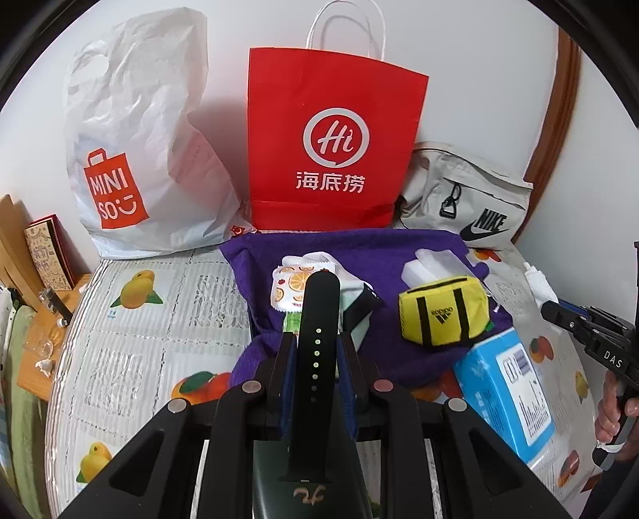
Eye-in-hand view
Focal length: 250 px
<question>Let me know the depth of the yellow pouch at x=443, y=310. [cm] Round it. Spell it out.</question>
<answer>Twenty-six centimetres</answer>
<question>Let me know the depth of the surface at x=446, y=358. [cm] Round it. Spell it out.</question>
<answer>Twenty-two centimetres</answer>
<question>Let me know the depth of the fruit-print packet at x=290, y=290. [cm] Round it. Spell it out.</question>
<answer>Twenty-four centimetres</answer>
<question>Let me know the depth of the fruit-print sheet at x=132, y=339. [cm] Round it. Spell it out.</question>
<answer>Twenty-two centimetres</answer>
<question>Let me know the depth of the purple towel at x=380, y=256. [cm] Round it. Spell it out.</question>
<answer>Thirty-six centimetres</answer>
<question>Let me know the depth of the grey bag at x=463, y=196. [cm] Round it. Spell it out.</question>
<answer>Thirty-five centimetres</answer>
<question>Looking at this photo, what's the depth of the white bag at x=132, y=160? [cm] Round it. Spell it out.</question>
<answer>Eighteen centimetres</answer>
